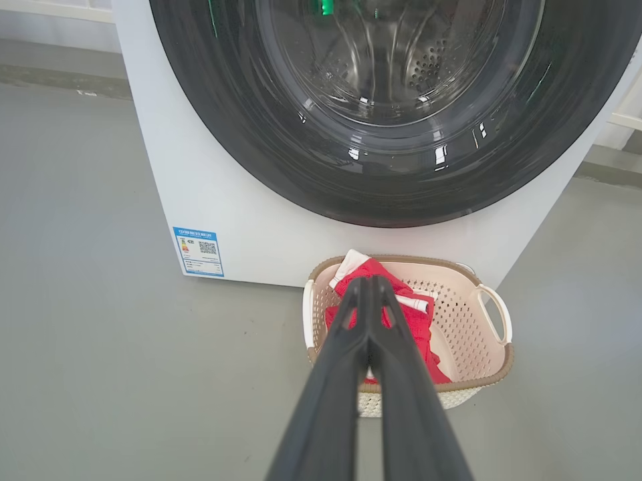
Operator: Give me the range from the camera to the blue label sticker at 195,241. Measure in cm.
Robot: 53.4cm
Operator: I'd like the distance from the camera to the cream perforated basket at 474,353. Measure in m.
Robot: 0.556m
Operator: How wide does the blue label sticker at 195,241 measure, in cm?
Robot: 7.0cm
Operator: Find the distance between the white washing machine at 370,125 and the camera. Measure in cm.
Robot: 43.4cm
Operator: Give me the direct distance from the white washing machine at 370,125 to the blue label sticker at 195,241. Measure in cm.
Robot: 34.4cm
